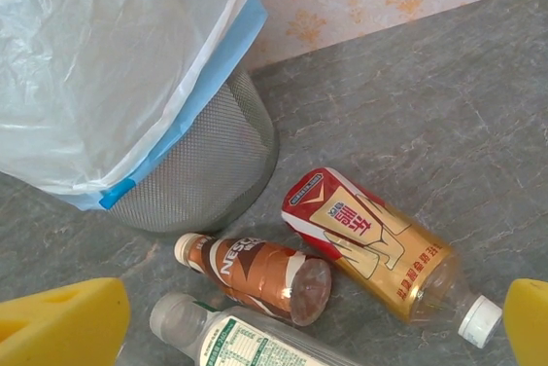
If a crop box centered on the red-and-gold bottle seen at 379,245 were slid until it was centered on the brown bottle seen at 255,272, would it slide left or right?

Left.

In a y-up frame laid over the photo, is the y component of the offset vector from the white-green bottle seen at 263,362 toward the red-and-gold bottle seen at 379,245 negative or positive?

Positive.

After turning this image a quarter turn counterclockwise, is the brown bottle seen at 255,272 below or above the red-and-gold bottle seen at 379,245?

Below.

